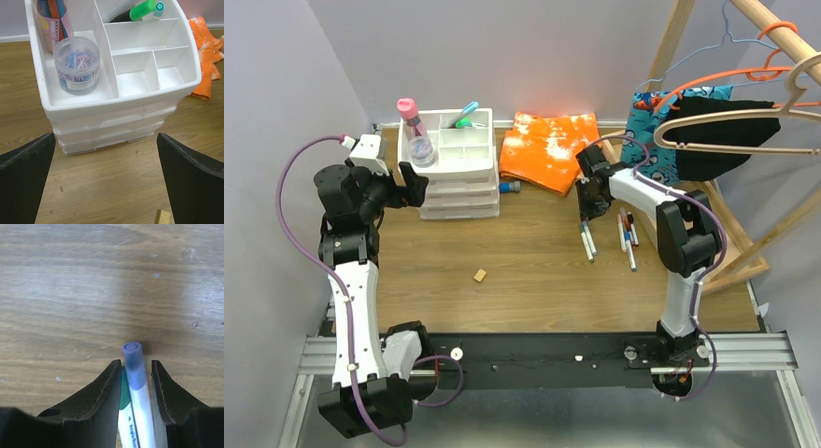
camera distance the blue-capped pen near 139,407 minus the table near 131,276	1.3 inches
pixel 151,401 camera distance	6.9 inches
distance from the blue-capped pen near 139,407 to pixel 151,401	0.4 inches
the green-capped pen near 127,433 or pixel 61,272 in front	Pixel 61,272
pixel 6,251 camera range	5.6 inches
